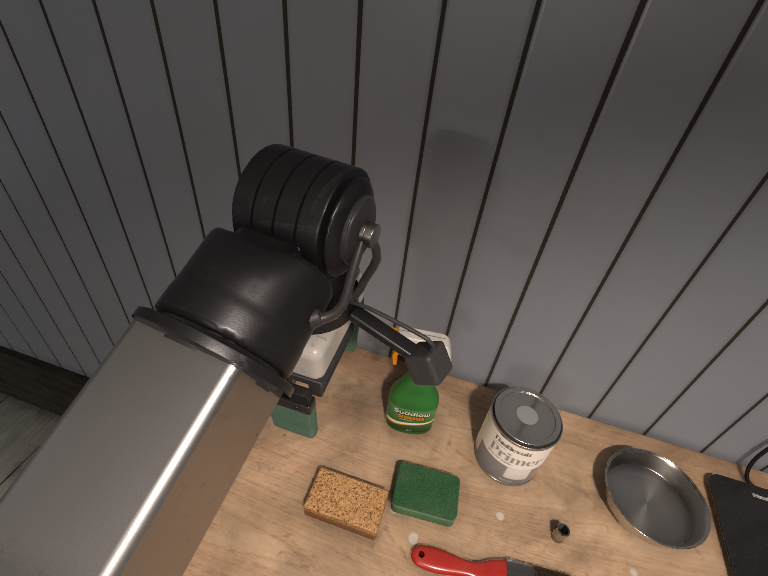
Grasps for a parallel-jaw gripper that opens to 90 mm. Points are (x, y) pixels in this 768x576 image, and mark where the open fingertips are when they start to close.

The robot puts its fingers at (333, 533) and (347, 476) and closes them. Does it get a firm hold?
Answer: Yes

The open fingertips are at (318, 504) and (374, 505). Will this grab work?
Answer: No

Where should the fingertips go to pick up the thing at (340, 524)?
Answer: [[317, 529], [333, 469]]

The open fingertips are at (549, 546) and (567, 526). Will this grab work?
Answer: Yes

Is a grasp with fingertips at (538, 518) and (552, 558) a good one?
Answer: No

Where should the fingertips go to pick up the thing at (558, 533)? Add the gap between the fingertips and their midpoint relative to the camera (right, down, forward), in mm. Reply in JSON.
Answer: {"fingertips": [[547, 523], [569, 548]], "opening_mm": 40, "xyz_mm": [255, 363, 627]}

